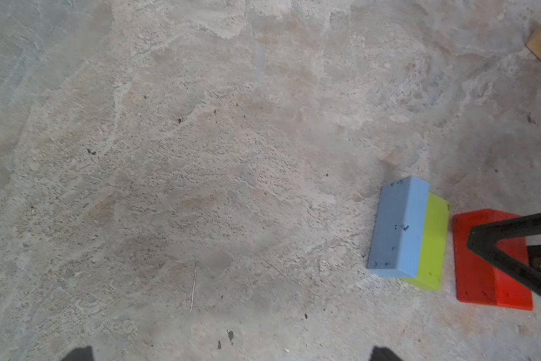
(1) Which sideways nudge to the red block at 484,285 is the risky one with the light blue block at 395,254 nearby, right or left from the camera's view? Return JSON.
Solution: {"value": "left"}
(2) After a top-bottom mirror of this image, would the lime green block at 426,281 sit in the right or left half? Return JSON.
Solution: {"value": "right"}
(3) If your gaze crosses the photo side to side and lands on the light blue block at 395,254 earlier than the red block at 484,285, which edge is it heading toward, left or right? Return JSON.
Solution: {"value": "right"}
